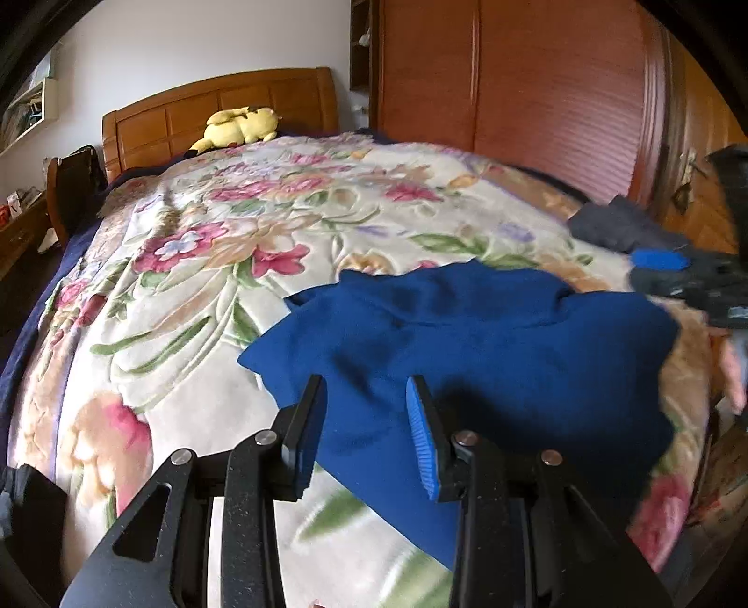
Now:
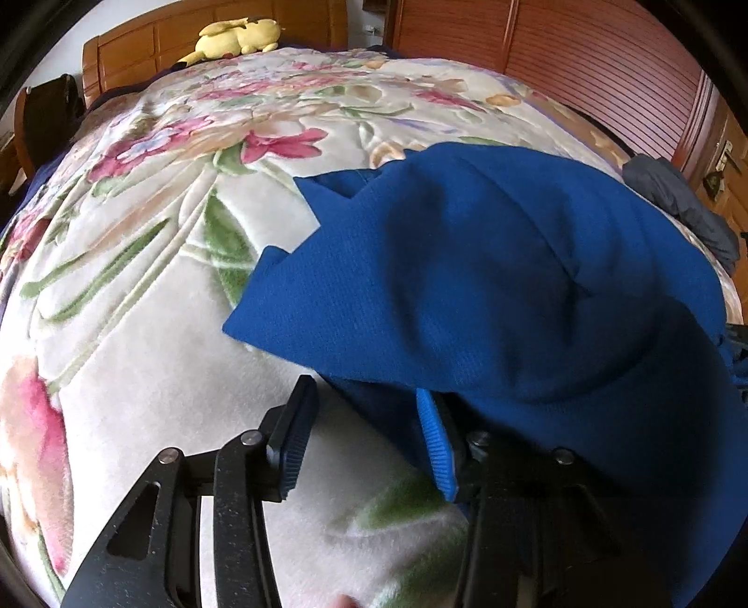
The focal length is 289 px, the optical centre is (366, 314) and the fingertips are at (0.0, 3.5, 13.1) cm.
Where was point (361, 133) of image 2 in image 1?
[333, 248]
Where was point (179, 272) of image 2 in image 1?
[221, 351]
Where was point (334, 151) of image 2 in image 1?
[313, 267]
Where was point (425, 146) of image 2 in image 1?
[378, 254]
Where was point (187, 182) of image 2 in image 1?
[217, 289]
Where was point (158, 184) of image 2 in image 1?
[196, 287]
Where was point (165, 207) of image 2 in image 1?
[205, 306]
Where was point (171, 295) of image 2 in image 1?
[218, 362]
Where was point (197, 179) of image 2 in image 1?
[224, 287]
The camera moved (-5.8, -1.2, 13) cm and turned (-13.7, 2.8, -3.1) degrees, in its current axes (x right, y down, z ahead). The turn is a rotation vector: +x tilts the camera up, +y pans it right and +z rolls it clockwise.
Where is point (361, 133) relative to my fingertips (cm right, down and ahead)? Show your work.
In image 1: (333, 248)
Lens distortion: large, but it mostly cancels out here
Corrected for the turn = (333, 248) rotated by (13.7, -2.8, 3.1) degrees = (321, 166)
Parallax in x = 321 - 361 = -40 px
Pixels from centre = 321 - 366 = -45 px
Depth = (focal length * move right - pixels from centre * move ahead) / parallax = (289 * (-5.8) - (-45) * 13) / (-40) = (-1676.2 - (-585)) / (-40) = -1091.2 / (-40) = 27.3 cm
Right of the camera ≈ -0.5 cm
Down from the camera ≈ -19.9 cm
From the fingertips = (right, down, depth) - fingertips = (-0.5, -19.9, 27.3) - (0.0, 3.5, 13.1) = (-0.5, -23.4, 14.2) cm
Between the fingers? no
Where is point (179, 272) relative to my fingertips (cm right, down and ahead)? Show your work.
In image 1: (221, 351)
Lens distortion: too large to triangulate
Depth ≈ 14.6 cm
Right of the camera ≈ -11.2 cm
Down from the camera ≈ -2.5 cm
From the fingertips = (right, down, depth) - fingertips = (-11.2, -2.5, 14.6) - (0.0, 3.5, 13.1) = (-11.2, -6.0, 1.5) cm
Between the fingers? no
